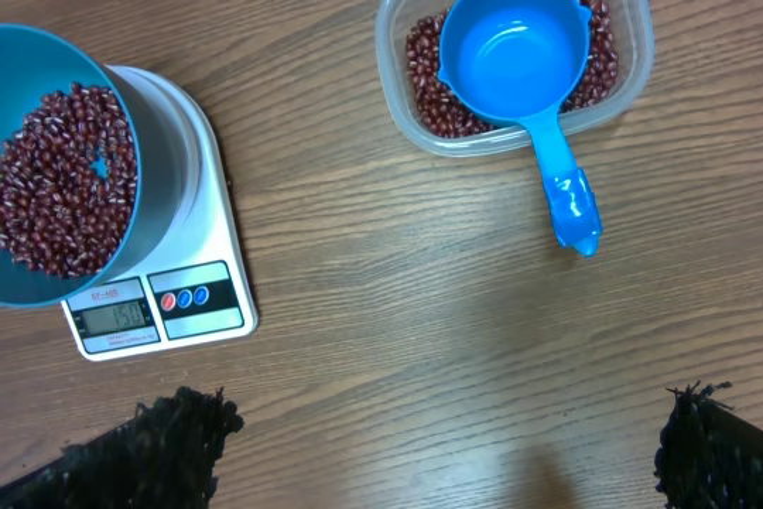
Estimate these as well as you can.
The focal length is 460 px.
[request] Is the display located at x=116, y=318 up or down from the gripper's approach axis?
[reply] down
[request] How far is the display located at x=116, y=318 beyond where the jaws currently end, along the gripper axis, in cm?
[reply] 23.4 centimetres
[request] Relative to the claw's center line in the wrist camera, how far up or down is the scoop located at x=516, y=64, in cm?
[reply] 5.9 centimetres up
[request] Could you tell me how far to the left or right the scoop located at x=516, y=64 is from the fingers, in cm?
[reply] 4.4 centimetres to the right
